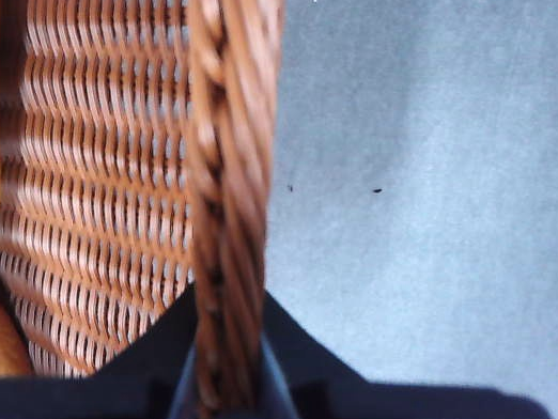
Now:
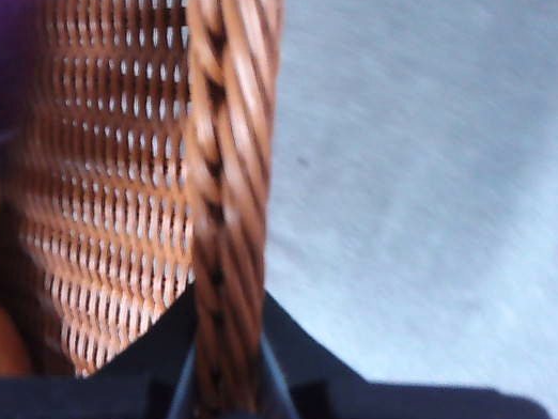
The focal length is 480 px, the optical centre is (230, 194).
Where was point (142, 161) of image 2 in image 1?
moved
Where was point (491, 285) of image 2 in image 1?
hidden
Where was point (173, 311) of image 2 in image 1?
on the gripper
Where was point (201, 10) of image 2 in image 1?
moved
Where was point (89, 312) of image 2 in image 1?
moved
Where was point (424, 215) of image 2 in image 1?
hidden
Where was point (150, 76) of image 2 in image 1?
moved
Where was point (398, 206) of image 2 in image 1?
hidden
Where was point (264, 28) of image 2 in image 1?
moved
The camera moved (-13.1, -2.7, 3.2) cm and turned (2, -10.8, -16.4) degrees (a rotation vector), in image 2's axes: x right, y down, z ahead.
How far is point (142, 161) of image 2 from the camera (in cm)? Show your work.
Match in image 1: it moved, so can't triangulate
Depth ~ 17.0 cm
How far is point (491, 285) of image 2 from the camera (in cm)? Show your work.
Match in image 1: hidden, so can't triangulate
Depth ~ 28.7 cm
